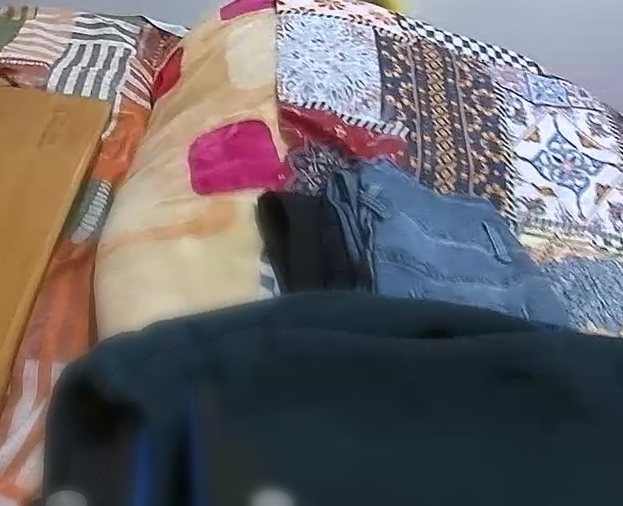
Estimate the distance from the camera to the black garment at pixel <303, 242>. 0.431 meters
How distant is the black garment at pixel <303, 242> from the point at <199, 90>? 0.257 meters
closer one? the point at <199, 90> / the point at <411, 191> the point at <411, 191>
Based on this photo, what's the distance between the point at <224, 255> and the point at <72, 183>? 0.169 meters
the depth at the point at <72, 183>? 0.450 meters
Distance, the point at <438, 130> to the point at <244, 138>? 0.241 meters
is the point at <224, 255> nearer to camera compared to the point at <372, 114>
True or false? true
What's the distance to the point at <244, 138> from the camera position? 0.500 meters
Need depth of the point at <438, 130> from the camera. 0.598 meters
